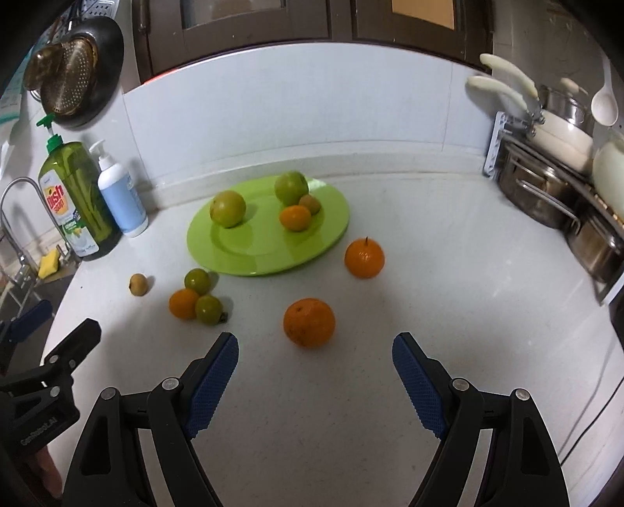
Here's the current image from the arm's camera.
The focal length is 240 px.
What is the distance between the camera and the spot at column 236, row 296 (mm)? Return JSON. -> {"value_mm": 243}
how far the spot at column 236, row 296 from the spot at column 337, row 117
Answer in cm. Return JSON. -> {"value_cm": 32.9}
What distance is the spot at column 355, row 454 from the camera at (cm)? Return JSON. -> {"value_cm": 13.5}
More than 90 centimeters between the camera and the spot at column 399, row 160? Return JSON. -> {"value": false}
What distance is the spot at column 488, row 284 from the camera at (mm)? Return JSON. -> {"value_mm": 232}
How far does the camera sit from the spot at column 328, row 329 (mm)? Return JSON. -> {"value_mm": 183}
